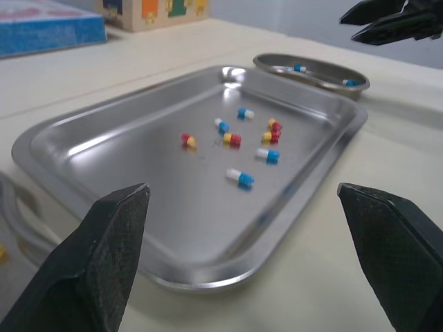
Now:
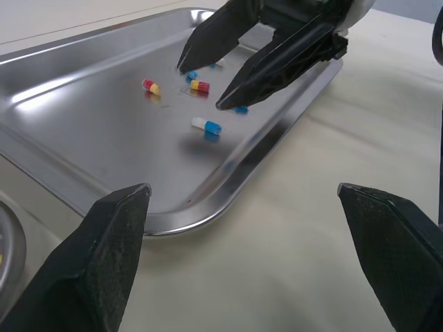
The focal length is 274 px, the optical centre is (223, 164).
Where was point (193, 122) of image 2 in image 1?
[227, 174]
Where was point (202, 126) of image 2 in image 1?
[236, 178]
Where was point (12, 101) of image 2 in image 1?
[68, 154]
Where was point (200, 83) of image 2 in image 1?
[233, 135]
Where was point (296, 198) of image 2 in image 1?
[330, 252]
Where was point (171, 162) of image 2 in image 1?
[209, 214]
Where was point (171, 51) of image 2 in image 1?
[204, 106]
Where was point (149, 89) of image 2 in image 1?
[186, 142]
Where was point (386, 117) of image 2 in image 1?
[415, 168]
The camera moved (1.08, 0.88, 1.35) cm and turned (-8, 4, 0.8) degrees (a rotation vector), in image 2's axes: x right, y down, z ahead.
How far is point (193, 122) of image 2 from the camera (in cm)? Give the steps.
Match in image 1: (227, 174)
Lens distortion: small
Corrected for the turn = (227, 174) rotated by (8, -4, -0.8) degrees = (208, 136)
Shift in x = 208 − 193 = 15 px
Pixels from centre = 208 − 223 = -15 px
Depth = (focal length × move right − pixels from centre × move ahead) ÷ shift = (274 × 1.08 − (-15) × 1.35) ÷ 15 = (295.92 − (-20.25)) ÷ 15 = 316.17 ÷ 15 = 21.1 cm
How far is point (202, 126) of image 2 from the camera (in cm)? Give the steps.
Match in image 1: (236, 178)
Lens distortion: small
Corrected for the turn = (236, 178) rotated by (8, -4, -0.8) degrees = (217, 140)
Shift in x = 217 − 202 = 15 px
Pixels from centre = 217 − 223 = -6 px
Depth = (focal length × move right − pixels from centre × move ahead) ÷ shift = (274 × 1.08 − (-6) × 1.35) ÷ 15 = (295.92 − (-8.1)) ÷ 15 = 304.02 ÷ 15 = 20.3 cm
